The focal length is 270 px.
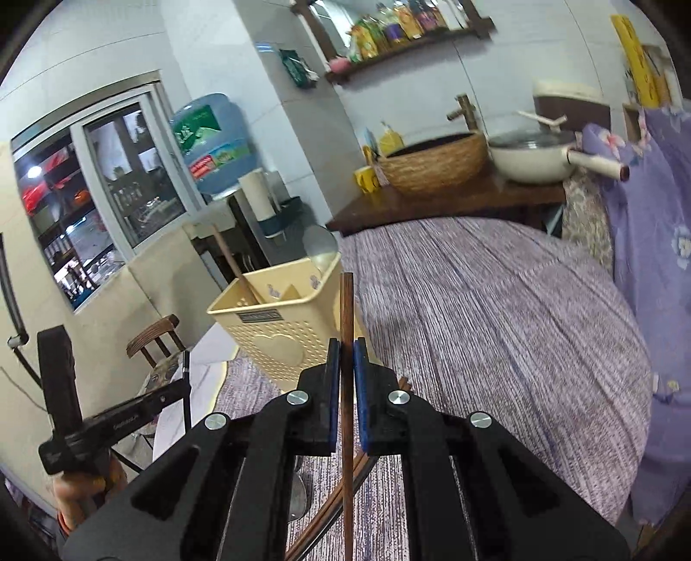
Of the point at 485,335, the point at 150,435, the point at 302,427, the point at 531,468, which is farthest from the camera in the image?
the point at 150,435

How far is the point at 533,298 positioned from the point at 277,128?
3.090 ft

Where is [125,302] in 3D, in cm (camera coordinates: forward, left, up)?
(73.8, 83.1, -9.0)

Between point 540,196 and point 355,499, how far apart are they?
72.3 centimetres

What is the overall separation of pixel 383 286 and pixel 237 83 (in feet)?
3.19

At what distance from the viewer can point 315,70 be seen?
0.89 m

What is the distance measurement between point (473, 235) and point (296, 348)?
0.40 m

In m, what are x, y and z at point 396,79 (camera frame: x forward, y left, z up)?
(0.868, -0.210, 0.833)

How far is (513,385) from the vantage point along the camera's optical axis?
0.21 meters

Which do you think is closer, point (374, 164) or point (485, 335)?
point (485, 335)

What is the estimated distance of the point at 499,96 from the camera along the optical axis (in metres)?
0.72

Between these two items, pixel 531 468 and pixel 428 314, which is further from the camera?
pixel 428 314

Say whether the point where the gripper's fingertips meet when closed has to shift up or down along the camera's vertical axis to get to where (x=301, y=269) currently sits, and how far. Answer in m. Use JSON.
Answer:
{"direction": "up", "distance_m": 0.046}

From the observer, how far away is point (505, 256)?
37.9 centimetres

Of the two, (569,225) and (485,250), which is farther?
(569,225)

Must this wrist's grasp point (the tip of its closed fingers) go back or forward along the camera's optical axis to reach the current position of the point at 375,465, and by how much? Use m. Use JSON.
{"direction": "forward", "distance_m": 0.071}

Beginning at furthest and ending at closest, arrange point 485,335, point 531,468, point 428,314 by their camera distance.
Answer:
point 428,314, point 485,335, point 531,468

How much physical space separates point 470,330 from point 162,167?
1294 millimetres

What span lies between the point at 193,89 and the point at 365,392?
1424 mm

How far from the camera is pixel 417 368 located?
281 millimetres

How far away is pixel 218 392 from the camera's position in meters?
0.36

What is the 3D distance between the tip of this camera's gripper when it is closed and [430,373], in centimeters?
17.9

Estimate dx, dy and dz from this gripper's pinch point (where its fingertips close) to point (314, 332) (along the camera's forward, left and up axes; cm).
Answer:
(8.4, 2.7, -0.7)

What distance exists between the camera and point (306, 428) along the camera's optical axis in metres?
0.07

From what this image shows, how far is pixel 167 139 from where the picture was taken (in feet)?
2.85

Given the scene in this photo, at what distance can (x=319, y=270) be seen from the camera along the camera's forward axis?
0.25 meters

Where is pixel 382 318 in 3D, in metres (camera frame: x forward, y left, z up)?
(0.377, -0.052, -0.057)
